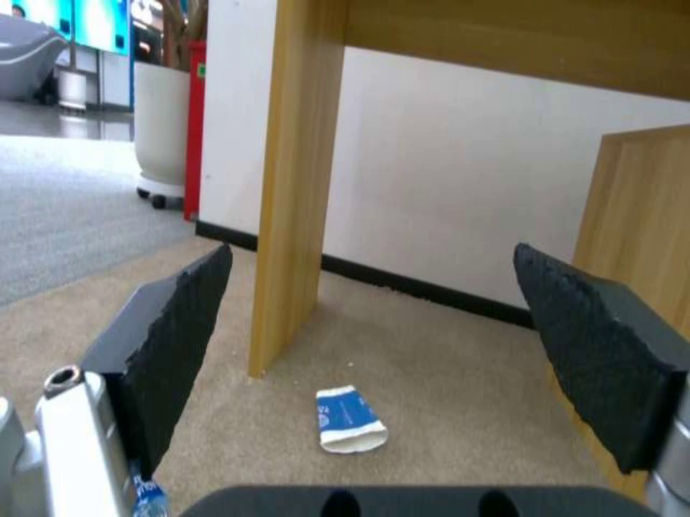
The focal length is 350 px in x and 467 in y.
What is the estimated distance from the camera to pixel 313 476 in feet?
1.705

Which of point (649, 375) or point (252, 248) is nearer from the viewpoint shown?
point (649, 375)

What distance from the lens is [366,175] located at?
122.6cm

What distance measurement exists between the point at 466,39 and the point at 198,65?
1.094 m

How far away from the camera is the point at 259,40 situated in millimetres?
1217

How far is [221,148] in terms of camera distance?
51.44 inches

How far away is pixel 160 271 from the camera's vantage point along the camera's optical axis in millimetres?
1045

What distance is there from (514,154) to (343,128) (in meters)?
0.569

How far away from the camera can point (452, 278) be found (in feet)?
3.962

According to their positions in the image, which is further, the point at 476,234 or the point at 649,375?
the point at 476,234

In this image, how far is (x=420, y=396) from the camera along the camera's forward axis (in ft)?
2.428

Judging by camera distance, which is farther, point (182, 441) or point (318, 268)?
point (318, 268)

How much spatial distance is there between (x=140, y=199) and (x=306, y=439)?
1539 mm

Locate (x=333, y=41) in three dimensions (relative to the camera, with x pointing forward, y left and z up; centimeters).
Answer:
(82.9, 2.8, 38.7)

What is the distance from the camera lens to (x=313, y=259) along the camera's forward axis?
37.47 inches

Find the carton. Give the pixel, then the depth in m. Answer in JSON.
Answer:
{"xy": [350, 429], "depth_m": 0.584}

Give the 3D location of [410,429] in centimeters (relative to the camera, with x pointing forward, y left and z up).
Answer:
(64.8, -12.2, -23.9)

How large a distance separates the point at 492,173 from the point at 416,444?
779mm
